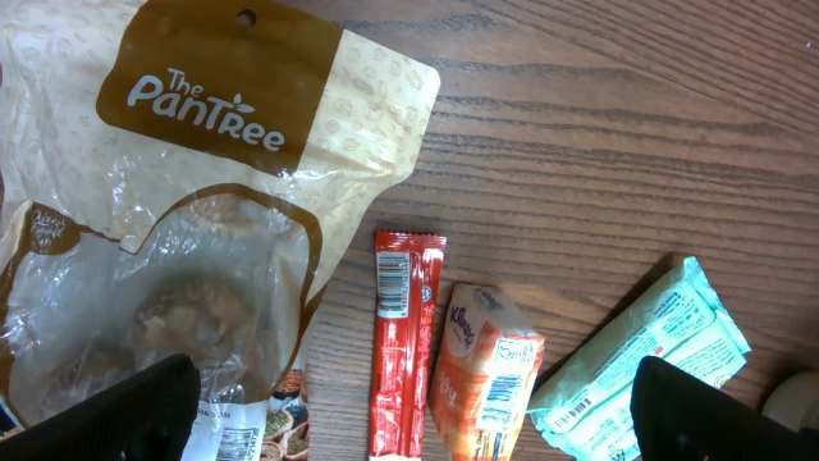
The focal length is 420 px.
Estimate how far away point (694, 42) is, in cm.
21.0
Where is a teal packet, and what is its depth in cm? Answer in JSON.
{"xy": [675, 327], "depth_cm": 22.4}
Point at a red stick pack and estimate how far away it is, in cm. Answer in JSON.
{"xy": [407, 251], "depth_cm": 19.6}
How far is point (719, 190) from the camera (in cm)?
23.7
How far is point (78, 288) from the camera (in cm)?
16.5
